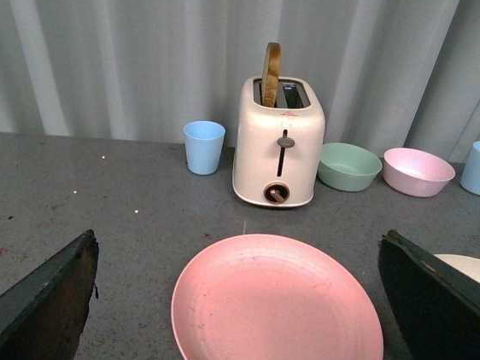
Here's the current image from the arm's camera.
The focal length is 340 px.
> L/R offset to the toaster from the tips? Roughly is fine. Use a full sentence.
I need to move sideways to line up with the toaster, and the move is 4 inches to the right.
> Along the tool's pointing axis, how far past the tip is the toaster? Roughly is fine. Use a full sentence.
The forward distance from the fingertips along the gripper's pointing direction to the toaster is 14 inches.
